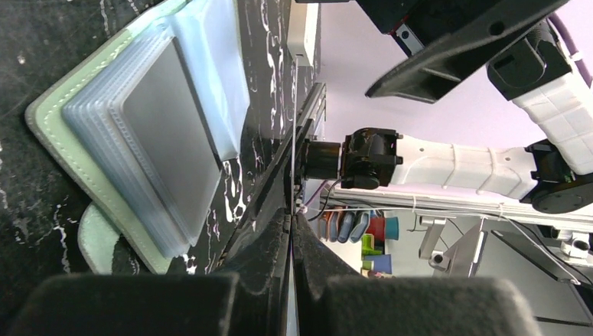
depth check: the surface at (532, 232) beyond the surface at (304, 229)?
yes
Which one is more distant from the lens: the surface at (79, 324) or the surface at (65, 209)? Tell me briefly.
the surface at (65, 209)
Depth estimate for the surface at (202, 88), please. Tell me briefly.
17.7 cm.
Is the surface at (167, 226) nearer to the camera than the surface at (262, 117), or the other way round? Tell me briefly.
Looks like the surface at (167, 226).
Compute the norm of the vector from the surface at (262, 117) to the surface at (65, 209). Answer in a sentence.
I get 23.2 cm.
